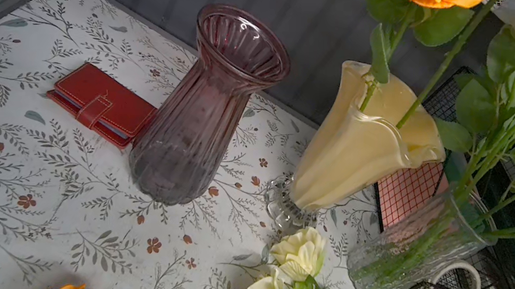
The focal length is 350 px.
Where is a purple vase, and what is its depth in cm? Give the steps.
Location: (177, 154)
Edge pixels: (163, 203), (255, 19)
Span in the image = √((255 - 163)² + (203 - 19)²) = 206 px
Actual span ≈ 22.0 cm
Distance from the camera = focal length × actual span / span in the image = 350 × 22.0 / 206 = 37.4 cm
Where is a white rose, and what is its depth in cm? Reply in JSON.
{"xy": [298, 253], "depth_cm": 42.3}
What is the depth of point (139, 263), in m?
0.36
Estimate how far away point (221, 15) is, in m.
0.34
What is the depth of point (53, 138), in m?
0.39
